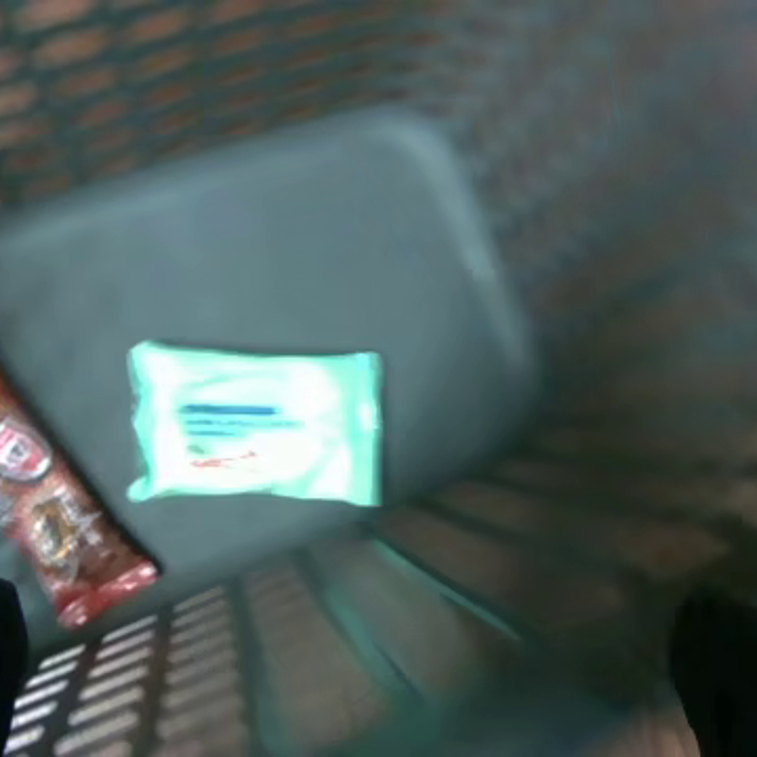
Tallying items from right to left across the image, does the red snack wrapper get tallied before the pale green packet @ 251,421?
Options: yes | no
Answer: no
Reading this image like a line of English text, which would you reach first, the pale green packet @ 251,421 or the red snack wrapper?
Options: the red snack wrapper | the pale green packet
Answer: the red snack wrapper
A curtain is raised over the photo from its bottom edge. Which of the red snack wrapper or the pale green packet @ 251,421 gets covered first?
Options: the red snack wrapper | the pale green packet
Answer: the red snack wrapper
